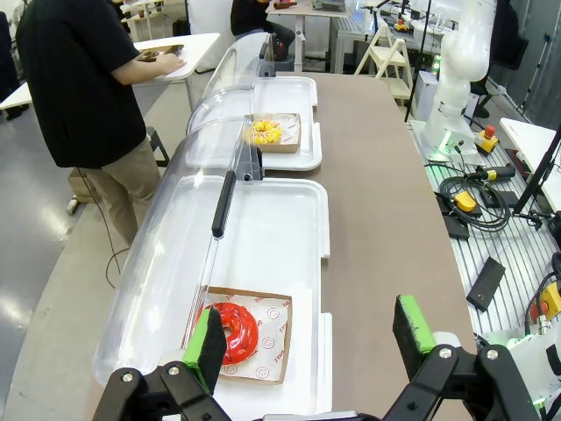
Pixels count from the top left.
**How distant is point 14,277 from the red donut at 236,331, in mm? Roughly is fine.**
1917

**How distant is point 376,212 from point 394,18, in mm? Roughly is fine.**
2529

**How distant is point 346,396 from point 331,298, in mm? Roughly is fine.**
155

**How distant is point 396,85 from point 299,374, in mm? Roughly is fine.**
2094

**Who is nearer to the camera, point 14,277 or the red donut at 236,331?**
red donut at 236,331

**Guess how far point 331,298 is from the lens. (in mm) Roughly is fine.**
481

